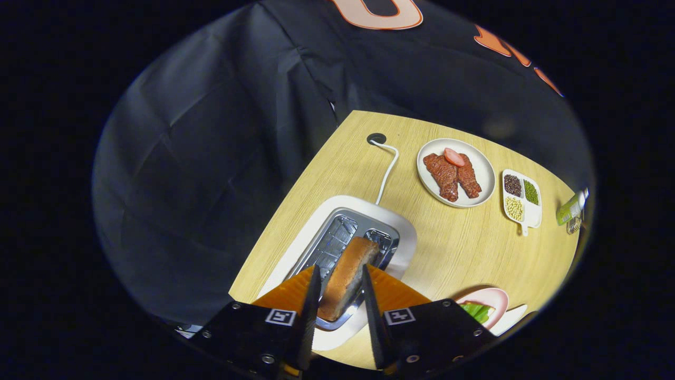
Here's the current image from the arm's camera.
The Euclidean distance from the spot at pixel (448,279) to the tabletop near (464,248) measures 7.9 cm.
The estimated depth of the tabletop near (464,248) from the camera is 27.3 cm.
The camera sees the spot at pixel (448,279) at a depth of 25.2 cm.
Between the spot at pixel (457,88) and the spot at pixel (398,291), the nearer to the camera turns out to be the spot at pixel (398,291).
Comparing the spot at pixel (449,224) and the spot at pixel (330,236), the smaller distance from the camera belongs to the spot at pixel (330,236).
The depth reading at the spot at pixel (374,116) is 54.2 cm.
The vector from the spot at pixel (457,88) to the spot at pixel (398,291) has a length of 65.9 cm.
